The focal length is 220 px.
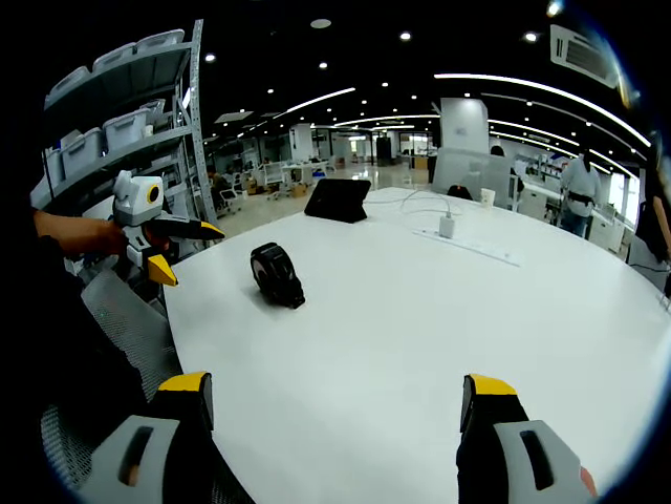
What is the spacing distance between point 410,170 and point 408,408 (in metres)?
5.494

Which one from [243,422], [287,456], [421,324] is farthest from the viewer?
[421,324]

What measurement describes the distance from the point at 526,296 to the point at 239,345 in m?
0.471

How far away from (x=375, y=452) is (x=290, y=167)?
491.0cm

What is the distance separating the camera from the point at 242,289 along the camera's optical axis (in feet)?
1.259

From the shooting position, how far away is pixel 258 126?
4646mm

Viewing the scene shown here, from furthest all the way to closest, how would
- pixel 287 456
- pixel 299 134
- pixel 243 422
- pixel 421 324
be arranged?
pixel 299 134 → pixel 421 324 → pixel 243 422 → pixel 287 456

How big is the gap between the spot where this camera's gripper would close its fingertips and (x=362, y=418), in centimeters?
9.5

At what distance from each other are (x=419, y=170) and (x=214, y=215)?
5.113 meters

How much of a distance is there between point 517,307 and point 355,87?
5.090m

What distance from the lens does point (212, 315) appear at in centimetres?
32.0

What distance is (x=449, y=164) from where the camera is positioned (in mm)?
1029

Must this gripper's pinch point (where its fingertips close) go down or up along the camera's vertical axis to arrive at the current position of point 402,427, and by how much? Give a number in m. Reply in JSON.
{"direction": "down", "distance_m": 0.085}

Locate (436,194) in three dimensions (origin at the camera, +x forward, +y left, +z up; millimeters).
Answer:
(970, -485, 358)

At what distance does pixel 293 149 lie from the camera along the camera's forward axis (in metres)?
4.904

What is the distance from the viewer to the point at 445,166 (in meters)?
1.049

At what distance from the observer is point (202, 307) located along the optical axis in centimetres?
34.2

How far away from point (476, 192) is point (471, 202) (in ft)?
0.509

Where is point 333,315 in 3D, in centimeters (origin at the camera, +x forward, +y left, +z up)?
(30.8, 0.5, -6.7)

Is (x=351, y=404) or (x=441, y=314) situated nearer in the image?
(x=351, y=404)

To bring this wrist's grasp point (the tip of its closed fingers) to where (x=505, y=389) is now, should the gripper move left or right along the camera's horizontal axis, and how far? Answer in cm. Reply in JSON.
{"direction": "right", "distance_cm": 7.8}

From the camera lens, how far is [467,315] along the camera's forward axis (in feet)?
0.911

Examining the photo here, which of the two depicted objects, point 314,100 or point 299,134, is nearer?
point 314,100

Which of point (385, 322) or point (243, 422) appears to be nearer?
point (243, 422)

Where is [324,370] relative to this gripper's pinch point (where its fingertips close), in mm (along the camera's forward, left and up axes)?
(103, 18, -51)

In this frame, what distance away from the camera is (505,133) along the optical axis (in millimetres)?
3978

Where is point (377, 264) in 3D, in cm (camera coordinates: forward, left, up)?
(42.5, -7.8, 0.8)
